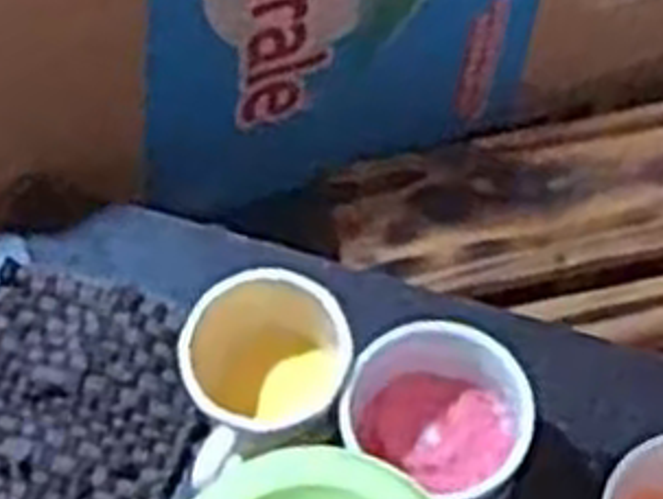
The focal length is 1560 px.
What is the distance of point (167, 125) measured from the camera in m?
0.867

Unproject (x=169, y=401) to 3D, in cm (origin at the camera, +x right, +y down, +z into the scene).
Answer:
(-7.9, 7.4, 76.8)

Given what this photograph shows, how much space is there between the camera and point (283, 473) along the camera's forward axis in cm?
55.9

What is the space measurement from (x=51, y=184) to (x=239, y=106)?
116 mm

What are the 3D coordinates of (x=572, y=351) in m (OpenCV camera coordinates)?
(0.125, 0.053, 0.815)

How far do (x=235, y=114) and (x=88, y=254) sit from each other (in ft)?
0.431

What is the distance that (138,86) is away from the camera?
0.834 metres

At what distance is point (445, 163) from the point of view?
97.6 cm

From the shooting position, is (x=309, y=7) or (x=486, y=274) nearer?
(x=309, y=7)

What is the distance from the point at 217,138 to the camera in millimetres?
898

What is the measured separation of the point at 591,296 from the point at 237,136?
235mm

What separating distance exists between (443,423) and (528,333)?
0.080 meters

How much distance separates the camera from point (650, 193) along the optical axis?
0.958 meters

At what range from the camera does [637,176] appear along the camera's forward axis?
3.144 feet

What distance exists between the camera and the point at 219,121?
889mm

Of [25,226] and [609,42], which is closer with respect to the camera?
[25,226]

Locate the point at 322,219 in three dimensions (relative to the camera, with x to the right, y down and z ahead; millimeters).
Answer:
(-5, -18, 973)

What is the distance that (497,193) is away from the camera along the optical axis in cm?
95.5

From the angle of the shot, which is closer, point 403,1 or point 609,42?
point 403,1

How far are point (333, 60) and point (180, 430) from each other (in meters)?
0.247

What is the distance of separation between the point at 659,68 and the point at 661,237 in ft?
0.509
